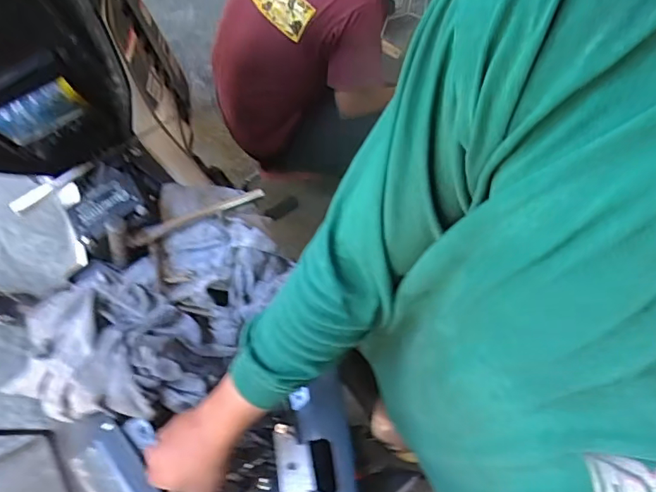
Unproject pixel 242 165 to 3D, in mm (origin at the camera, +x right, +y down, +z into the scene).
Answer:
(-270, -255, 1615)

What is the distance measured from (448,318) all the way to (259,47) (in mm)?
1050

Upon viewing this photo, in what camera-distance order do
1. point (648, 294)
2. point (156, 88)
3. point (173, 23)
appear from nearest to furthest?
point (648, 294) < point (156, 88) < point (173, 23)

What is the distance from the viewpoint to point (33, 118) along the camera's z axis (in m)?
0.72

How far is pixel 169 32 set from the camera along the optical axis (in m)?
1.83

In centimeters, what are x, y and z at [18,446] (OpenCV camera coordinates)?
(-87.9, 57.3, 143.9)

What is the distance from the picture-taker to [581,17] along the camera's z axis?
0.19m

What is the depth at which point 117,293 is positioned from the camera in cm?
70.4

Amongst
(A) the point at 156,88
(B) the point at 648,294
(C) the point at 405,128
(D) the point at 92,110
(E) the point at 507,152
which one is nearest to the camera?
(B) the point at 648,294

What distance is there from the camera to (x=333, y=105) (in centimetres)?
127.7

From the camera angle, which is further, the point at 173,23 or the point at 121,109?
the point at 173,23

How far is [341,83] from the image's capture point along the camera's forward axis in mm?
1251

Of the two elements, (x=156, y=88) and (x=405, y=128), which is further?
(x=156, y=88)

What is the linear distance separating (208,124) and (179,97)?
0.63 m

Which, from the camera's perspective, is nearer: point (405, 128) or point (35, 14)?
point (405, 128)

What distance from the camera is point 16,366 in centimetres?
158.7

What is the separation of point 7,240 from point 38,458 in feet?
2.24

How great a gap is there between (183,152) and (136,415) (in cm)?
52.2

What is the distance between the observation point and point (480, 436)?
346mm

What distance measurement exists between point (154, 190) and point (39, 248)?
993 mm

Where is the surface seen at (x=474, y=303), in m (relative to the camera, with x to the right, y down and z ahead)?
(0.088, 0.035, 0.294)

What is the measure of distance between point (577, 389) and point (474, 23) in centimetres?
17.9

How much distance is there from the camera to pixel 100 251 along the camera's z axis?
76.5 cm
